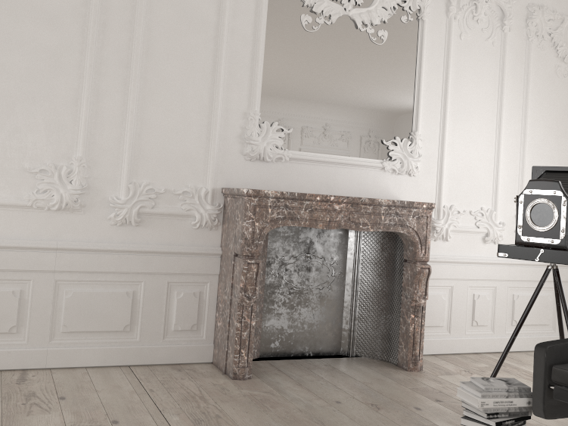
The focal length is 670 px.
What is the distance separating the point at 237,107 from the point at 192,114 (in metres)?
0.34

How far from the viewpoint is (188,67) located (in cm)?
467

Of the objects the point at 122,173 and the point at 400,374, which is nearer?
the point at 122,173

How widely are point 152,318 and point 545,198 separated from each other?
2671mm

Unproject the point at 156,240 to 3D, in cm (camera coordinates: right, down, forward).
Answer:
(-88, 18, 465)

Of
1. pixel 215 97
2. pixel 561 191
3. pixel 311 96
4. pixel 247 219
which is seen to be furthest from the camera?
pixel 311 96

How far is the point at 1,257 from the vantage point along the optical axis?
4.26m

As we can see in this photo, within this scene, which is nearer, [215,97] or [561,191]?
[561,191]

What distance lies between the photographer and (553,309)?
6.08m

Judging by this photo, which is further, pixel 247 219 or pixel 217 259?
pixel 217 259

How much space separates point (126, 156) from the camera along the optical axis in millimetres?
4514

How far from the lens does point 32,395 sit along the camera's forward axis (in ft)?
12.7

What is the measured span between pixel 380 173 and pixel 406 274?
83 cm

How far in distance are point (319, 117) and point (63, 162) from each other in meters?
1.89

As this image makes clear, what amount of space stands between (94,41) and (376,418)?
2.95m

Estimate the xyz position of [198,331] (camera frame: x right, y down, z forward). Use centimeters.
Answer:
(-60, 82, 480)

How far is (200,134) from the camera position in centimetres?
473

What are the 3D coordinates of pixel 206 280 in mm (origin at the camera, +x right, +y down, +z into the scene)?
(-543, 471, 4790)

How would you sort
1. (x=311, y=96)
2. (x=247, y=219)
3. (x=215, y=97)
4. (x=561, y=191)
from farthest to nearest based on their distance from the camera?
1. (x=311, y=96)
2. (x=215, y=97)
3. (x=247, y=219)
4. (x=561, y=191)

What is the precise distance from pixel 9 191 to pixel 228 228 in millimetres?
1430

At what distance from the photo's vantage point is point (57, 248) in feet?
14.3

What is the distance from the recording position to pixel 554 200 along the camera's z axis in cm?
378

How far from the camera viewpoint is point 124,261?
14.9ft
